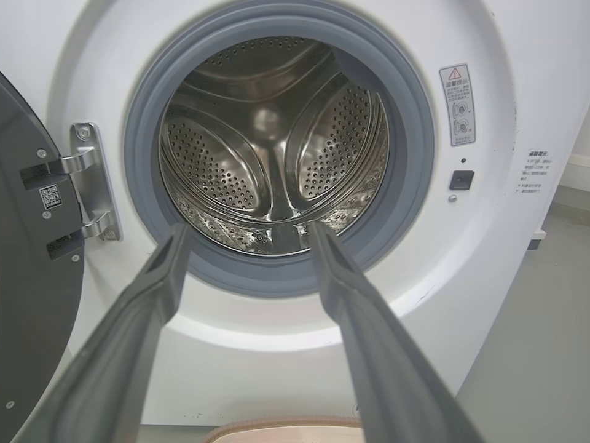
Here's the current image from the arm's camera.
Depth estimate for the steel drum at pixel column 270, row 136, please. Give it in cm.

70.1 cm

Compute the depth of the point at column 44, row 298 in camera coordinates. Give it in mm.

268 mm

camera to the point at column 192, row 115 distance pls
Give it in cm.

66.1 cm

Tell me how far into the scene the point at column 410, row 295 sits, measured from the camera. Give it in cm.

42.6 cm

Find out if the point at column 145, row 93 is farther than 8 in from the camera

yep

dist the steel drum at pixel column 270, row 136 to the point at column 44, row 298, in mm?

546 mm

